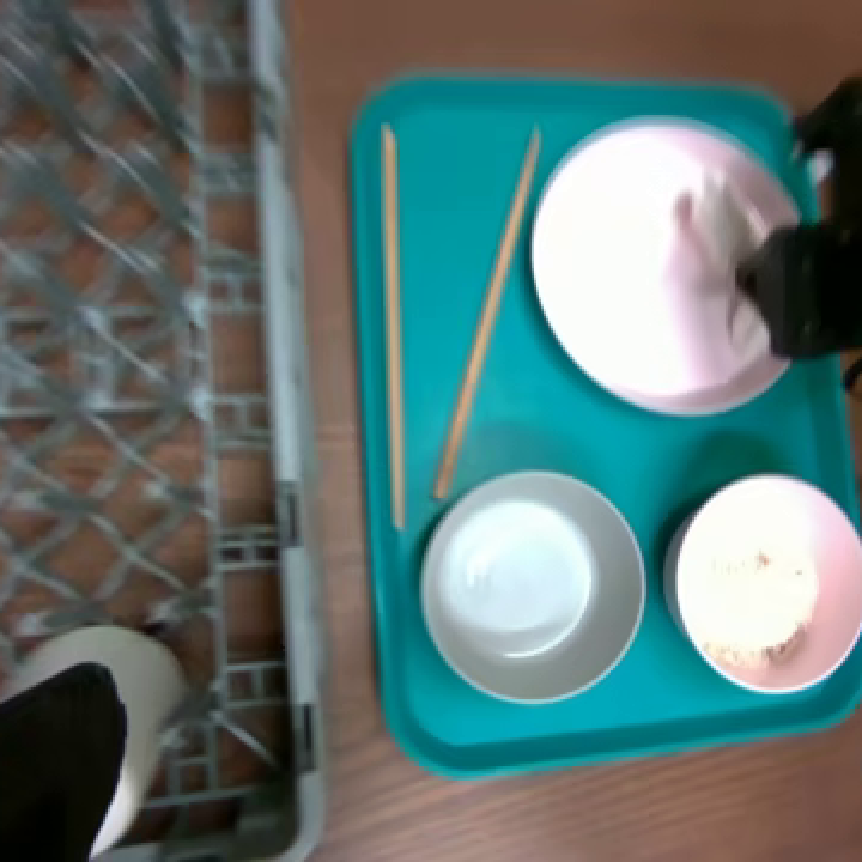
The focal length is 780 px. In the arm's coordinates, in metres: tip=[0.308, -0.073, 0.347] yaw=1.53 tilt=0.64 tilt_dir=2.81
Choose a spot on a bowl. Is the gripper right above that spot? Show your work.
Bowl: at (530, 563)
Where the gripper would land: (362, 584)
Error right in the image ≈ 0.096 m
Error up in the image ≈ 0.013 m
Image right, in the arm's axes = (cos(yaw), sin(yaw)) = (cos(1.53), sin(1.53)) = (0.041, 0.999)
Image up, in the arm's axes = (-sin(yaw), cos(yaw)) = (-0.999, 0.041)
Move = error right × image right + error up × image up = 0.096 × (0.041, 0.999) + 0.013 × (-0.999, 0.041) = (-0.009, 0.096) m
Goal = tip + move = (0.308, -0.073) + (-0.009, 0.096) = (0.299, 0.023) m
Distance to move = √((-0.009)² + 0.096²) = 0.096 m
Lined up (within 0.02 m)? 0.096 ≥ 0.02, so no
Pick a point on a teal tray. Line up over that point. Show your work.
Teal tray: at (551, 422)
Where the gripper would land: (362, 584)
Error right in the image ≈ 0.109 m
Error up in the image ≈ 0.097 m
Image right, in the arm's axes = (cos(yaw), sin(yaw)) = (cos(1.53), sin(1.53)) = (0.041, 0.999)
Image up, in the arm's axes = (-sin(yaw), cos(yaw)) = (-0.999, 0.041)
Move = error right × image right + error up × image up = 0.109 × (0.041, 0.999) + 0.097 × (-0.999, 0.041) = (-0.092, 0.113) m
Goal = tip + move = (0.308, -0.073) + (-0.092, 0.113) = (0.216, 0.040) m
Distance to move = √((-0.092)² + 0.113²) = 0.146 m
Lined up already (within 0.02 m)? 0.146 ≥ 0.02, so no
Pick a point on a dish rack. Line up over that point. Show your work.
Dish rack: at (25, 453)
Where the gripper would land: (362, 584)
Error right in the image ≈ -0.175 m
Error up in the image ≈ 0.066 m
Image right, in the arm's axes = (cos(yaw), sin(yaw)) = (cos(1.53), sin(1.53)) = (0.041, 0.999)
Image up, in the arm's axes = (-sin(yaw), cos(yaw)) = (-0.999, 0.041)
Move = error right × image right + error up × image up = -0.175 × (0.041, 0.999) + 0.066 × (-0.999, 0.041) = (-0.073, -0.172) m
Goal = tip + move = (0.308, -0.073) + (-0.073, -0.172) = (0.235, -0.245) m
Distance to move = √((-0.073)² + (-0.172)²) = 0.187 m
Lined up already (within 0.02 m)? 0.187 ≥ 0.02, so no
